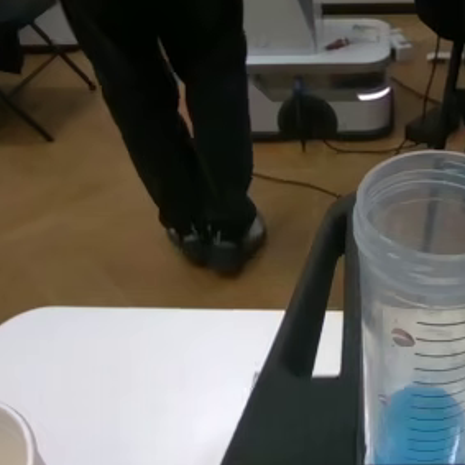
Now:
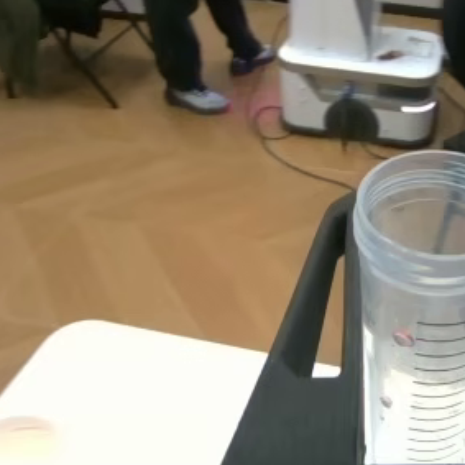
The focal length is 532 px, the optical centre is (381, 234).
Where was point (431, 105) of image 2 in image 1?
[386, 91]
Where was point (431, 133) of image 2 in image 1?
[390, 120]
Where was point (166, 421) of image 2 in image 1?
[165, 411]
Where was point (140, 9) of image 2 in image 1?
[68, 37]
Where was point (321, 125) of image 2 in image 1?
[276, 127]
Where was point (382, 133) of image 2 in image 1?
[340, 127]
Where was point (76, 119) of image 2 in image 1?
[8, 158]
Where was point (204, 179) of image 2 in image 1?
hidden
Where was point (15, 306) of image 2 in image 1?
out of view
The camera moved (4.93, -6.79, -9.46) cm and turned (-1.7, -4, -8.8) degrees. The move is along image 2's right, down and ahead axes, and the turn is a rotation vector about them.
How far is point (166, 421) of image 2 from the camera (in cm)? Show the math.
Match in image 1: (165, 411)
Lens distortion: small
With the camera's turn undone = (165, 411) rotated by (1.7, 4, 8.8) degrees = (186, 358)
Disparity in y = 358 − 421 = -63 px
Pixels from centre = 358 − 234 = 124 px
Depth = (focal length × move down − pixels from centre × move ahead) ÷ disparity = (532 × (-6.79) − 124 × (-9.46)) ÷ (-63) = (-3612.28 − (-1173.04)) ÷ (-63) = -2439.24 ÷ (-63) = 38.7 cm
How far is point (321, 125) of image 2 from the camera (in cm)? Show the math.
Match in image 1: (276, 127)
Lens distortion: small
With the camera's turn undone = (276, 127) rotated by (1.7, 4, 8.8) degrees = (332, 100)
Disparity in y = 100 − 125 = -25 px
Pixels from centre = 100 − 234 = -134 px
Depth = (focal length × move down − pixels from centre × move ahead) ÷ disparity = (532 × (-6.79) − (-134) × (-9.46)) ÷ (-25) = (-3612.28 − 1267.64) ÷ (-25) = -4879.92 ÷ (-25) = 195.2 cm
